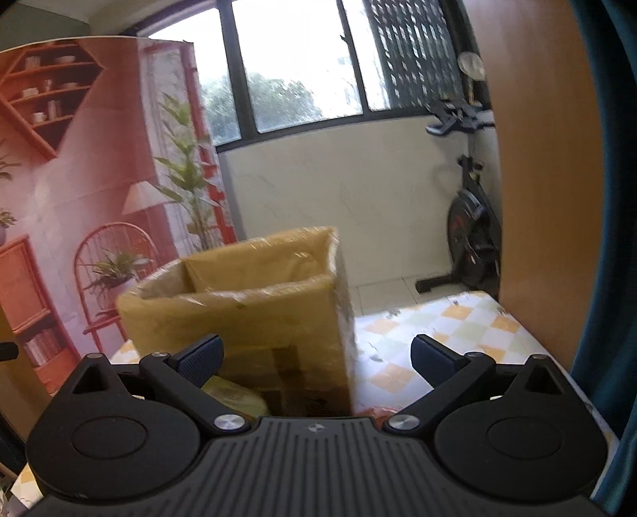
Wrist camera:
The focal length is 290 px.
Q: Measure how far the spot at 546,179 and point 102,129 are from each other.
A: 141.8 centimetres
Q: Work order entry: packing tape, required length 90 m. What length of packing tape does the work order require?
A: 90 m
Q: Measured from the camera, is the spot at 235,394 farther than the spot at 546,179? Reply YES or NO.
A: NO
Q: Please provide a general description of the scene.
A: A black gripper faces a tape-covered cardboard box standing on a checkered tablecloth in an indoor room. A printed backdrop depicting shelves, a chair and plants stands on the left, while an exercise bike is visible near the wall on the right. A wide window with a dark frame lies behind them.
Q: What depth would a depth sensor at the camera report for point 102,129?
A: 89.6 centimetres
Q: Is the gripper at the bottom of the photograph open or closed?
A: It is open.
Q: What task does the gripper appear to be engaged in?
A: Possibly packing or unpacking a box
